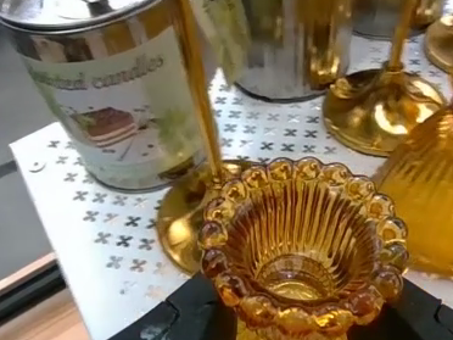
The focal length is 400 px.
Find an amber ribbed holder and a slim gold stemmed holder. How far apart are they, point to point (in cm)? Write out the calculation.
Amber ribbed holder: pixel (303, 234), depth ≈ 9.2 cm
Slim gold stemmed holder: pixel (381, 100), depth ≈ 19.5 cm
Difference in the image plane ≈ 7.9 cm
Depth difference = 19.5 - 9.2 = 10.3 cm
Straight-line distance = √(difference in the image plane² + depth difference²) = √(7.9² + 10.3²) = 13.0 cm
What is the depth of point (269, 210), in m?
0.089
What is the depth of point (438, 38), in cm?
22.9
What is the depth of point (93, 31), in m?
0.132
